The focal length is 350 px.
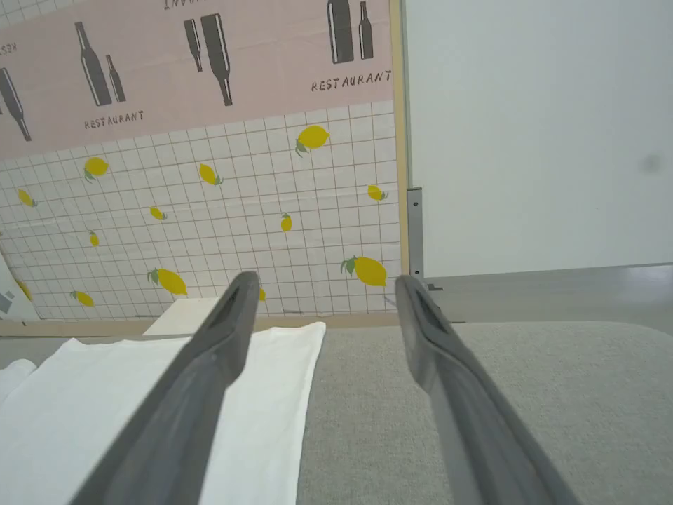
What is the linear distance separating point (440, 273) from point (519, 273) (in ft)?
0.77

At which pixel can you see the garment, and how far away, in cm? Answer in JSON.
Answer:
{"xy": [98, 414], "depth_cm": 33.3}

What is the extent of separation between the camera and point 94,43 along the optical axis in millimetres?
763

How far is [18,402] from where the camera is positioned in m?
0.36

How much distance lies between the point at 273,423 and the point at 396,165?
0.65 meters

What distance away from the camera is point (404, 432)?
28.6 cm

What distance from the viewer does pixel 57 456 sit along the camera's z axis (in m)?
0.29

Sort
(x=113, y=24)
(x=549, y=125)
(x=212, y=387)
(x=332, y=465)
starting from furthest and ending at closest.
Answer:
(x=549, y=125)
(x=113, y=24)
(x=332, y=465)
(x=212, y=387)

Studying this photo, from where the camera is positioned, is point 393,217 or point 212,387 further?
point 393,217

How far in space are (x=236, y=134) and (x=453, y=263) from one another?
28.94 inches

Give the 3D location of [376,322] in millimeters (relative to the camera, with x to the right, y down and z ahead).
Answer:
(112, 200, 985)

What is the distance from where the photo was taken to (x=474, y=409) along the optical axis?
69 millimetres

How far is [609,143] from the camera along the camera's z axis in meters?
0.91

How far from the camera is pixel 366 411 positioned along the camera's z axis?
310 millimetres

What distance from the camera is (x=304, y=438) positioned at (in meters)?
0.29

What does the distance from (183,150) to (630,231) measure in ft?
4.07

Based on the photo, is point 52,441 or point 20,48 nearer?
point 52,441

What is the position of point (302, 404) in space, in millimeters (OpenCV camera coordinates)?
(-32, 142, 322)
